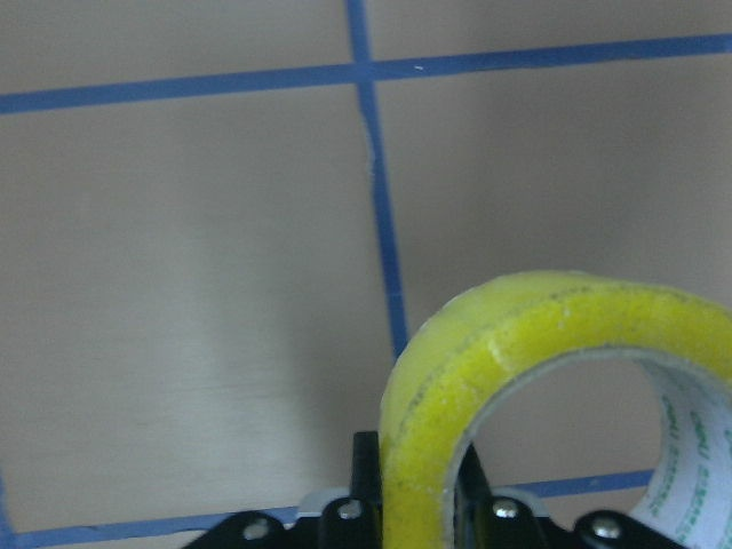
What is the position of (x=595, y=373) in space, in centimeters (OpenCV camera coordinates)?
(13.4, 5.9, 31.5)

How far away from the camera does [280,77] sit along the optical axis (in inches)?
11.58

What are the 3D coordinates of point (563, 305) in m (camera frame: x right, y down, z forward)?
(0.048, 0.008, 0.132)

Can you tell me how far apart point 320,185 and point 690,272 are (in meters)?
0.222

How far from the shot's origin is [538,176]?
0.304 meters

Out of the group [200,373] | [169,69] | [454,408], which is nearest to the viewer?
[454,408]

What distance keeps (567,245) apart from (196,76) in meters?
0.231

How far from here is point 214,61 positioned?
29.2 centimetres

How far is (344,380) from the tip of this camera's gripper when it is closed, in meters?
0.156

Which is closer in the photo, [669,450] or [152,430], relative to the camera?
[669,450]

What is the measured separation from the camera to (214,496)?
0.320m

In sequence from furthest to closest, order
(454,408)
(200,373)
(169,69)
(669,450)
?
(200,373), (169,69), (669,450), (454,408)

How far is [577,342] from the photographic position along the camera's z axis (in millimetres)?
132

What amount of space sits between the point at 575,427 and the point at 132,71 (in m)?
0.328

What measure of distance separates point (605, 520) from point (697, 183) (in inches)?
10.40

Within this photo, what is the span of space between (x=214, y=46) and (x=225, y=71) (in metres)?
0.015

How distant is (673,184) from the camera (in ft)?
1.000

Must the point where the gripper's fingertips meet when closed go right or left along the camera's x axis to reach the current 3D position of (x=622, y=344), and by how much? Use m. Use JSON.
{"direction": "right", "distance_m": 0.052}

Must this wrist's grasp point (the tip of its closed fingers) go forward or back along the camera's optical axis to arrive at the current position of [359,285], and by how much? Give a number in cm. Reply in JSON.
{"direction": "forward", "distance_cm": 14.8}

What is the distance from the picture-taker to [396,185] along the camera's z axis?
303mm

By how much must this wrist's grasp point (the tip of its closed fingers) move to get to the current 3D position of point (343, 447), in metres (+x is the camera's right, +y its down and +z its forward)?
(-0.028, 0.046, 0.158)

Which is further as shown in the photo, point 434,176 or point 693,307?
point 434,176

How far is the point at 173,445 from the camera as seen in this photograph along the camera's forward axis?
1.039 ft

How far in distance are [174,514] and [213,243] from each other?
0.167 m

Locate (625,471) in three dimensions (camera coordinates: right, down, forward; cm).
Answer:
(15.4, 12.1, 32.1)

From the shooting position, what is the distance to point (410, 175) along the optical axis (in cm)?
30.3

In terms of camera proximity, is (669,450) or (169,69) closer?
(669,450)
